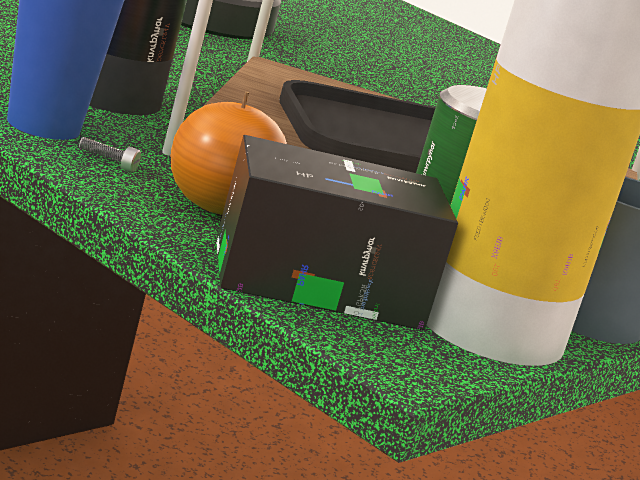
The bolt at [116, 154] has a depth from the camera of 1045 mm.
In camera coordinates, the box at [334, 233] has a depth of 903 mm.
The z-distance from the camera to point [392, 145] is 1208 mm.
